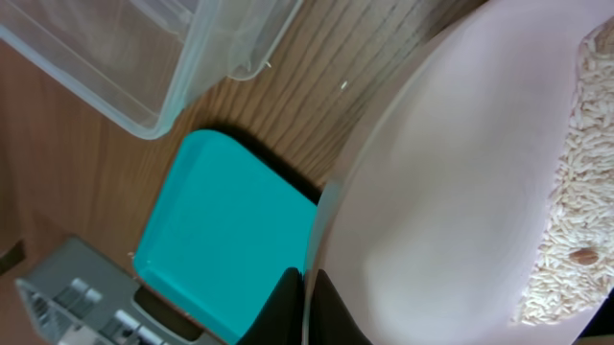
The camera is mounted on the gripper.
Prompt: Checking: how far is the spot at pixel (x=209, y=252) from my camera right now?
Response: Around 16.6 in.

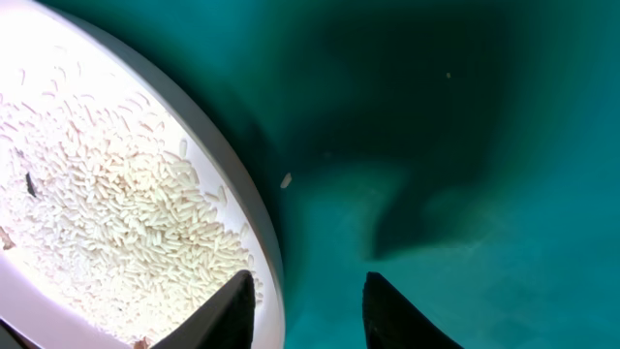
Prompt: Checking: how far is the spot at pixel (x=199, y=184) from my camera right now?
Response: Around 4.3 in.

